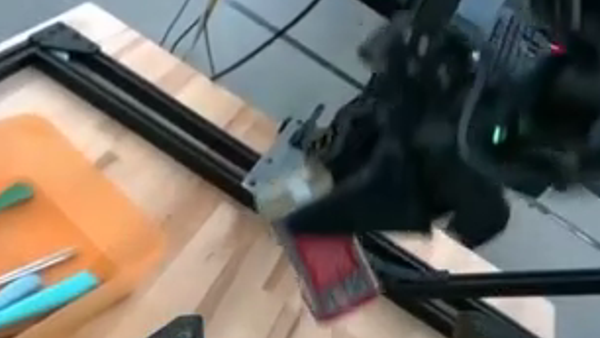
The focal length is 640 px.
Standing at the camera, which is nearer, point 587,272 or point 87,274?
point 87,274

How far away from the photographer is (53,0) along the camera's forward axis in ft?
8.068

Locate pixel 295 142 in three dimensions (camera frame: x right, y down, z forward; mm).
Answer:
(-7, -32, 828)

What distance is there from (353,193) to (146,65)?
533 mm

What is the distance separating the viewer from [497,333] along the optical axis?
0.095m

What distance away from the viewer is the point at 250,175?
0.739 metres

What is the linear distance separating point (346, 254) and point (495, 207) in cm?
9.6

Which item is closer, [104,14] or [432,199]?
[432,199]

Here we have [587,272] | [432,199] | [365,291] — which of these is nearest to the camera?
[432,199]

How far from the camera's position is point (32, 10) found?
235.2 cm

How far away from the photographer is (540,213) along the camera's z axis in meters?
2.951

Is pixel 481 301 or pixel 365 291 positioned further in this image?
pixel 481 301

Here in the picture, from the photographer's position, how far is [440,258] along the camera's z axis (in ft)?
2.678

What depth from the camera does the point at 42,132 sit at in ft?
1.914

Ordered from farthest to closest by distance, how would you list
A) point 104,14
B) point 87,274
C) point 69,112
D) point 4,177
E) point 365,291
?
1. point 104,14
2. point 69,112
3. point 4,177
4. point 87,274
5. point 365,291

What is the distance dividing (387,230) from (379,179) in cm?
3.2

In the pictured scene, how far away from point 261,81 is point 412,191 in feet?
7.807

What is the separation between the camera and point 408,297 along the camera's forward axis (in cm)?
71.8

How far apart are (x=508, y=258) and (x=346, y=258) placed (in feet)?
7.643

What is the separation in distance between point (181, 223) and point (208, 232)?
0.031 metres

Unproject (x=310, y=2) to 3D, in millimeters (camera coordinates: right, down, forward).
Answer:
(50, -837, 3336)

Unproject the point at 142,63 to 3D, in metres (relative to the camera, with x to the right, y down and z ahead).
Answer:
(-0.205, -0.134, 0.828)

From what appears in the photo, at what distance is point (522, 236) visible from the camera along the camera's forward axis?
2729 millimetres
